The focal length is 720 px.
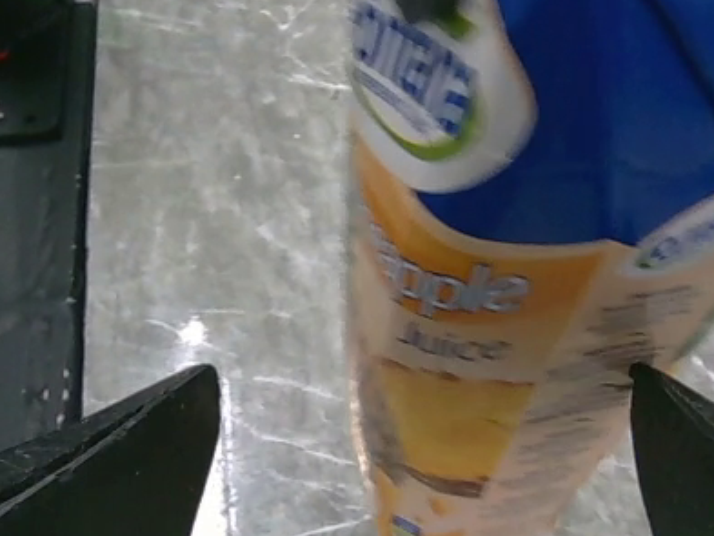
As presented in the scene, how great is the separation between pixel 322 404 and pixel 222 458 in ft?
0.171

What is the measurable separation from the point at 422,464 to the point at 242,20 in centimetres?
39.6

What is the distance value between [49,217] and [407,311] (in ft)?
1.107

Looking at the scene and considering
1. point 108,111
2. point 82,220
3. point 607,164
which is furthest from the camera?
point 108,111

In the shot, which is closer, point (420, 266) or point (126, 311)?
point (420, 266)

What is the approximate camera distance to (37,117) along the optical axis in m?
0.440

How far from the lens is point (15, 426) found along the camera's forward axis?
350 millimetres

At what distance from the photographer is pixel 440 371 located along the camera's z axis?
0.440 ft

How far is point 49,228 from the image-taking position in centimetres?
40.7

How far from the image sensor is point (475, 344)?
12.4cm

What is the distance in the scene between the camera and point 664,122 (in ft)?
0.267

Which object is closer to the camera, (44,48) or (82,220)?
(82,220)

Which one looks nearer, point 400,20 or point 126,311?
point 400,20

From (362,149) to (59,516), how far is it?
0.219ft

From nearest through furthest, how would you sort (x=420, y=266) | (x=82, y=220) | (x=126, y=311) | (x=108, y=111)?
(x=420, y=266)
(x=126, y=311)
(x=82, y=220)
(x=108, y=111)

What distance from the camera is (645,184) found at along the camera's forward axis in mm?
89

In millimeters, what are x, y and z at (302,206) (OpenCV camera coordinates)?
(-30, -34, 411)

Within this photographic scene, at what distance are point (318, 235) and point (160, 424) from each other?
280 mm

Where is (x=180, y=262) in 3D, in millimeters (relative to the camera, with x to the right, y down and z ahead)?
(-93, -3, 396)

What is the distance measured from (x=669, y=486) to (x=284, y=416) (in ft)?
0.827

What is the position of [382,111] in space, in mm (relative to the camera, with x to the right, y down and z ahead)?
(4, -22, 104)

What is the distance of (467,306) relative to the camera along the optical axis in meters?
0.115

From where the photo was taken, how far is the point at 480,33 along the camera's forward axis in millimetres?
80
